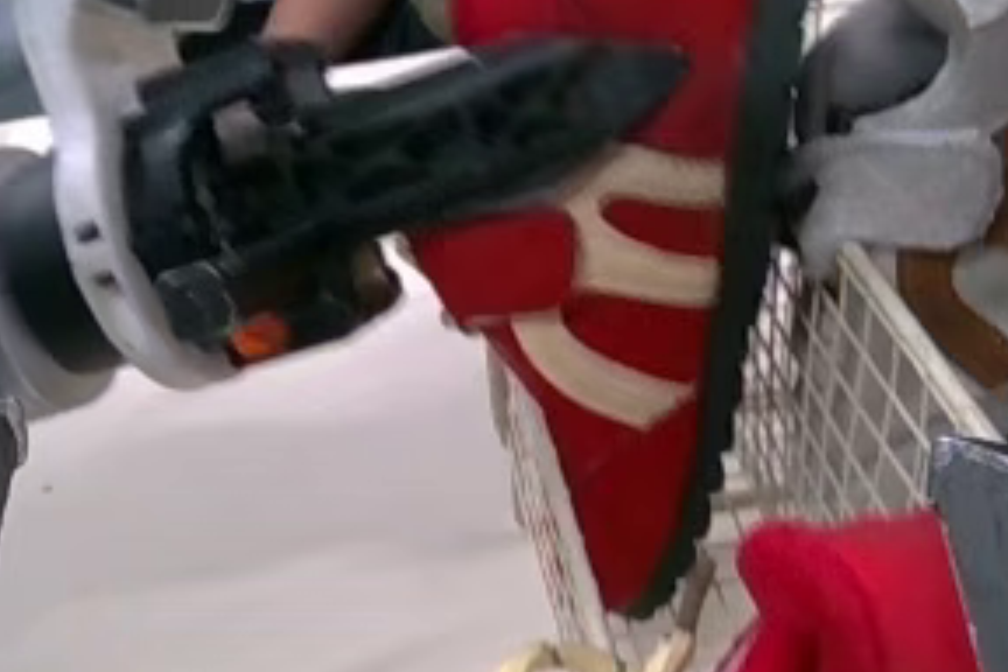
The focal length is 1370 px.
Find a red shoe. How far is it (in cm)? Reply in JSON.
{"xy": [617, 295], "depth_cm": 27.6}
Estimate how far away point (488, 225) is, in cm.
26.7
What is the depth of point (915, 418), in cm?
25.8
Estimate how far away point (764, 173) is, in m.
0.264
